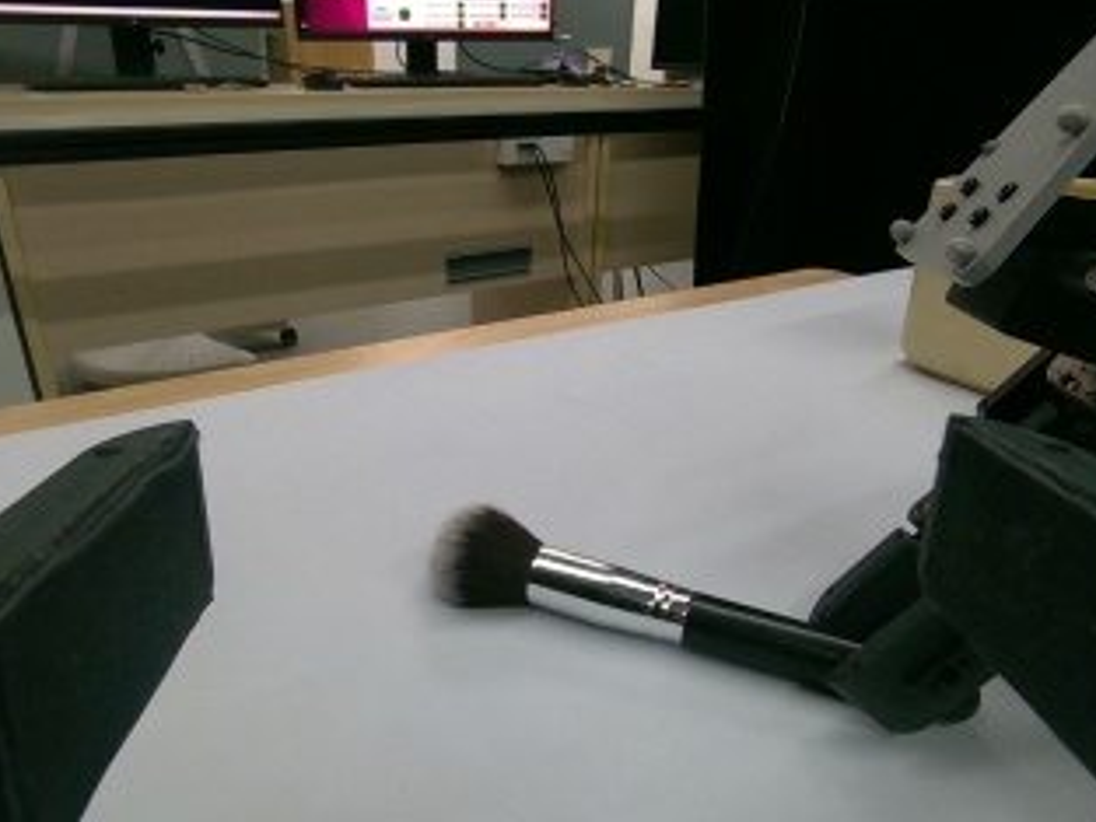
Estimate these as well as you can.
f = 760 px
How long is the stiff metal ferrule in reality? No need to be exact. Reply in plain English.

Somewhere around 5 cm.

